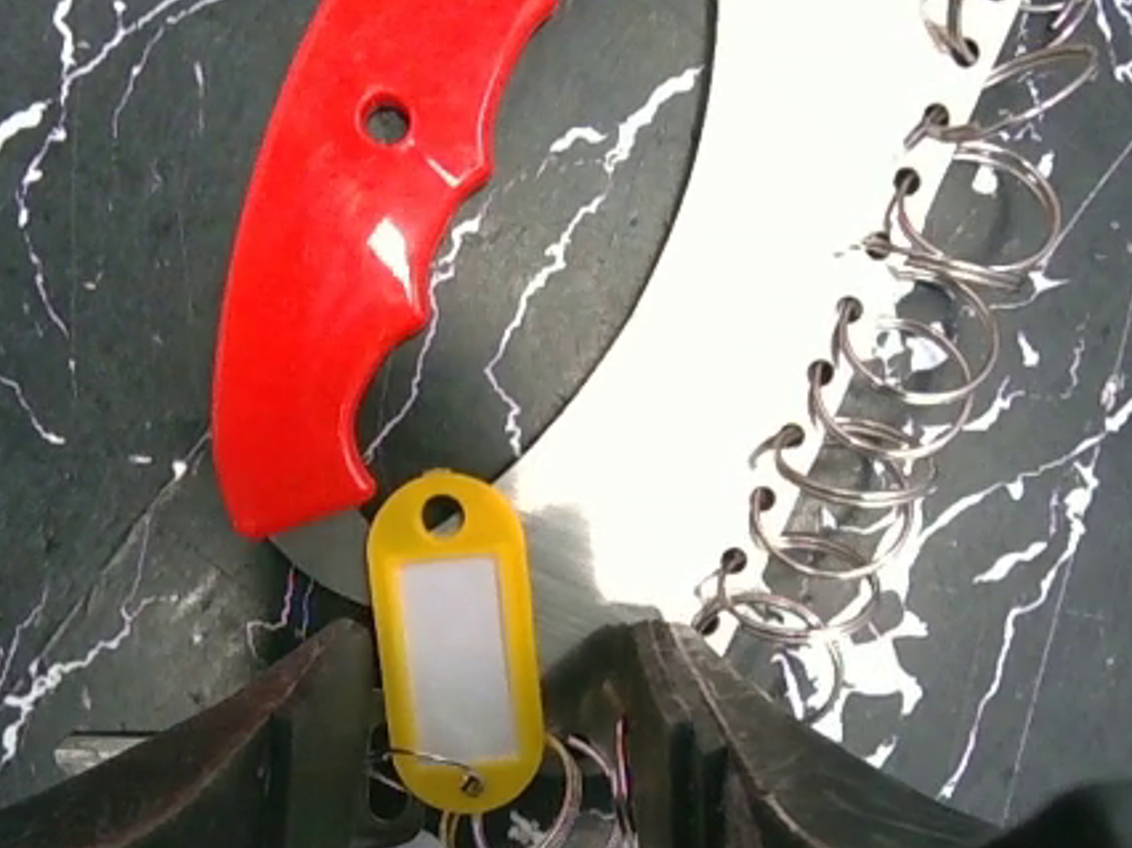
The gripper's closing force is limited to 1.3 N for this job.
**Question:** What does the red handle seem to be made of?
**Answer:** It seems to be made of glossy plastic.

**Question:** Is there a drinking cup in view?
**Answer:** No, there is no drinking cup in view.

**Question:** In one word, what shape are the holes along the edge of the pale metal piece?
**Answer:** Round

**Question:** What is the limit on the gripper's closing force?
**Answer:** The closing force is limited to 1.3 N.

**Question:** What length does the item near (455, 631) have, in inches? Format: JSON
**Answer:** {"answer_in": 1.9}

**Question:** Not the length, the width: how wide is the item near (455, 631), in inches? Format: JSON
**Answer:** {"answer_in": 0.9}

